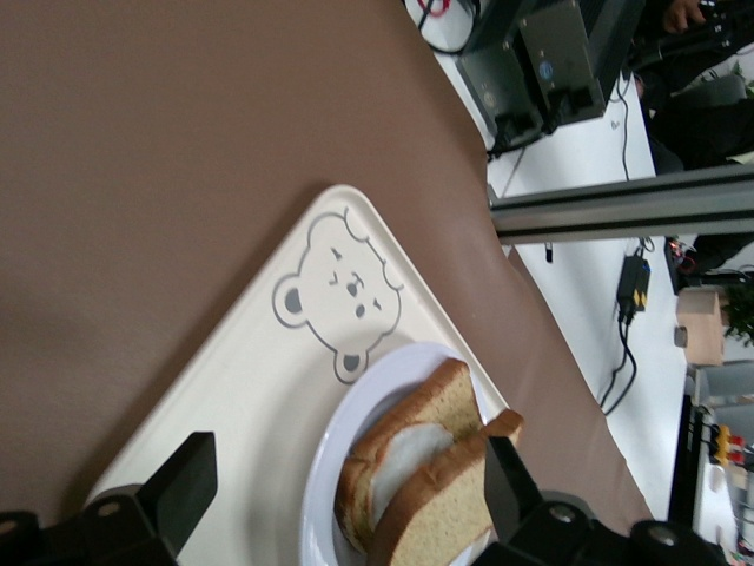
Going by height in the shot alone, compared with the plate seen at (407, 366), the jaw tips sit lower.
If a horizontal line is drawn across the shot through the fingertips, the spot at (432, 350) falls above it.
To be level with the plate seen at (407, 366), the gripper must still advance 17.9 centimeters.
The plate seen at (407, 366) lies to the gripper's right.
